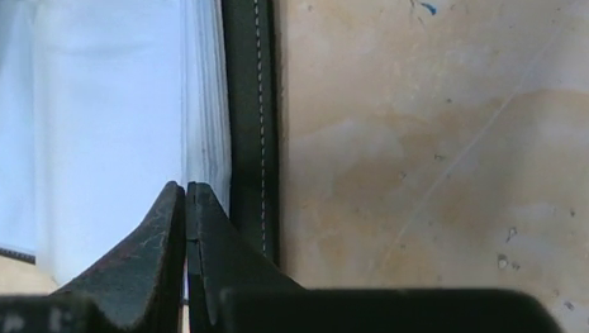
Which one is more distant from the lens: the spot at (96,279) or the spot at (465,134)? Answer in a sentence.
As for the spot at (96,279) and the spot at (465,134), the farther away is the spot at (465,134).

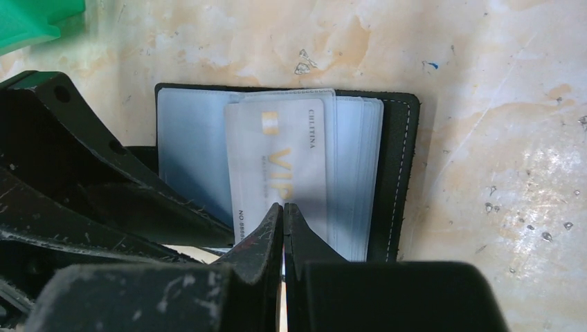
Which one is more distant from the lens: the spot at (376,191) or the spot at (109,100)? Answer in a sentence.
As for the spot at (376,191) and the spot at (109,100), the farther away is the spot at (109,100).

